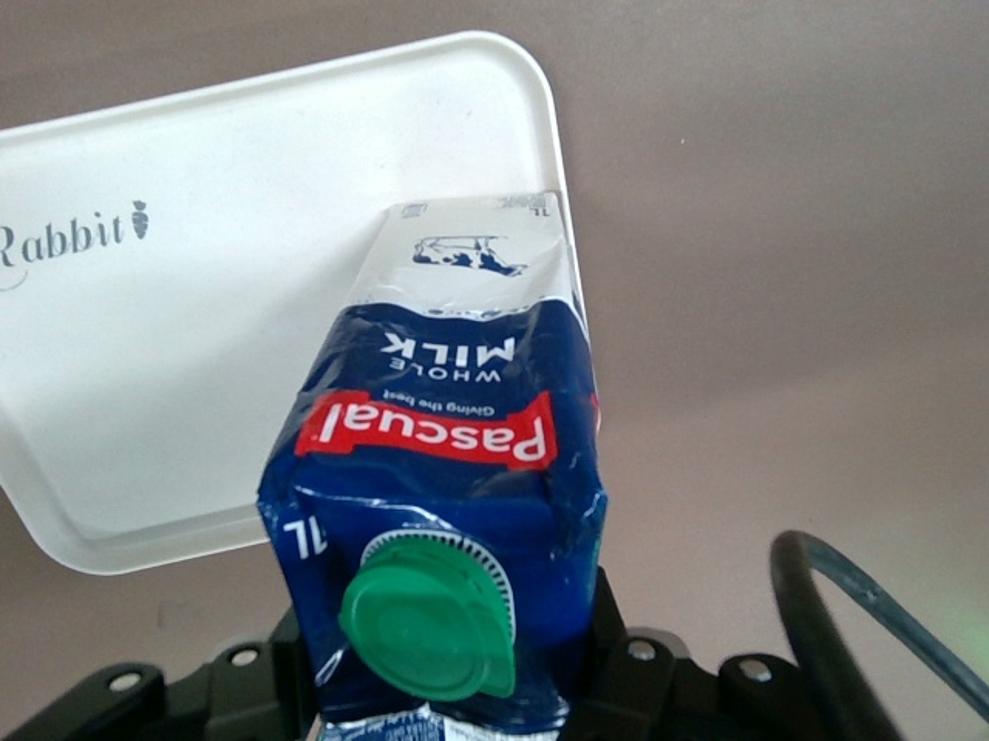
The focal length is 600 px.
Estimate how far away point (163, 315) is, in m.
0.288
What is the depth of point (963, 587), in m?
0.408
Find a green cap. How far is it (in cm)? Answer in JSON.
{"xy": [424, 613], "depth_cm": 11.0}
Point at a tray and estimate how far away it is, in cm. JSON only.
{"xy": [187, 232], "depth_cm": 27.5}
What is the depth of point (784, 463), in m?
0.357
